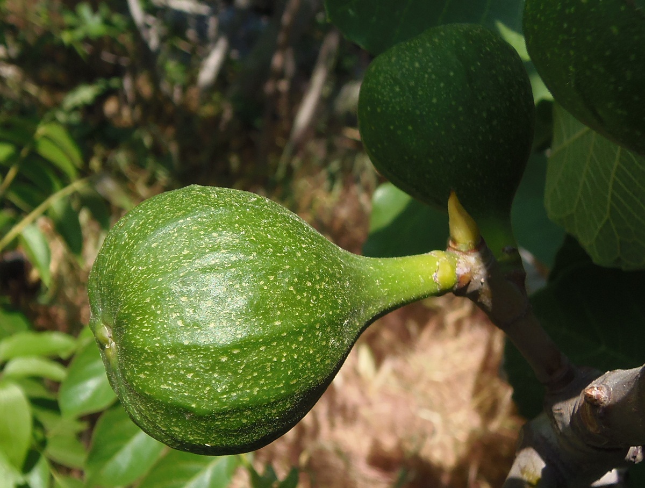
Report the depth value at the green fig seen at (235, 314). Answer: 15.1cm
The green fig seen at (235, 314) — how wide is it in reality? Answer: 4.7cm
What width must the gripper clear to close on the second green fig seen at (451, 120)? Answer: 4.4cm
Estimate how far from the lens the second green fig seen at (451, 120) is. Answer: 16.9cm
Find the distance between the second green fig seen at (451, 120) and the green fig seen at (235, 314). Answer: 5.6cm
